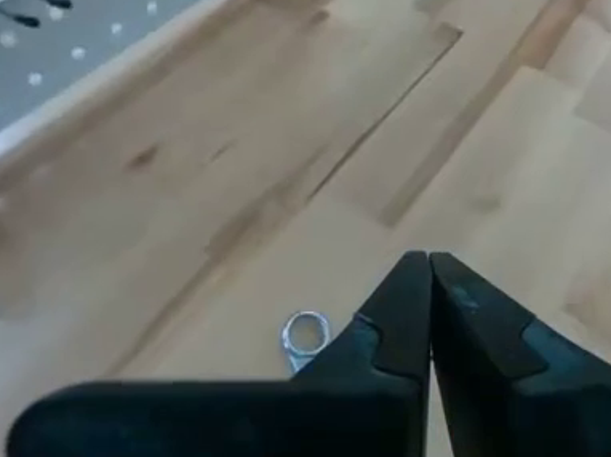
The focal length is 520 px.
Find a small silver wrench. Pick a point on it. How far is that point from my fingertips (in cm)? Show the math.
Where the fingertips would meet: at (430, 272), depth ≈ 11.0 cm
Small silver wrench: at (301, 341), depth ≈ 22.6 cm
Ahead = object depth - fingertip depth = 22.6 - 11.0 = 11.6 cm
Right of the fingertips ≈ -4.5 cm
Down from the fingertips ≈ 5.0 cm
Distance = √(ahead² + right² + down²) = √(11.6² + (-4.5)² + 5.0²) = 13.4 cm
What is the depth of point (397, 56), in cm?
33.0
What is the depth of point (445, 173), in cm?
28.3
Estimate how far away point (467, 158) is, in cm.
29.0
